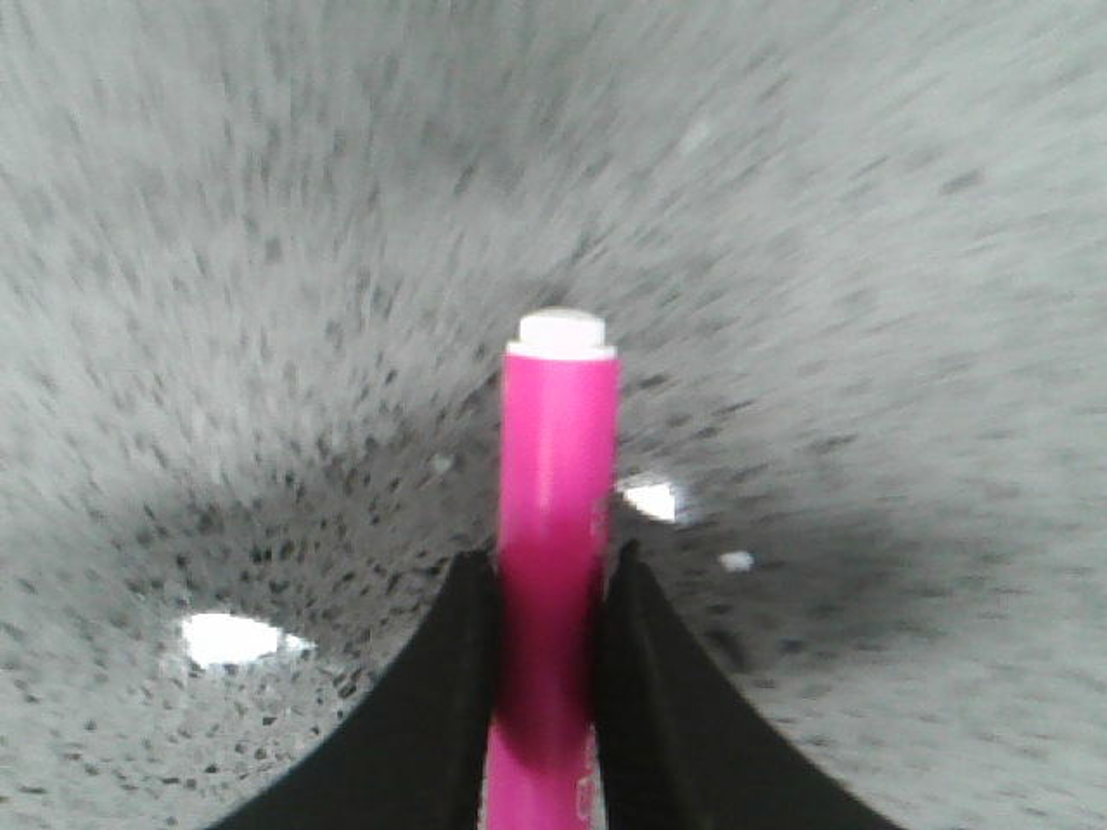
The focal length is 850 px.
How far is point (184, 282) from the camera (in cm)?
13.3
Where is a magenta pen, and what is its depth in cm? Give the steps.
Pixel: (559, 367)
Opposite edges: (498, 568), (602, 573)
Span in pixels = sqrt((602 - 498)^2 + (573 - 568)^2) = 104 px
Physical span: about 1.3 cm
Depth = focal length * physical span / span in pixels = 850 * 1.3 / 104 = 10.6 cm
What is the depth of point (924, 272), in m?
0.143
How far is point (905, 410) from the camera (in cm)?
14.5
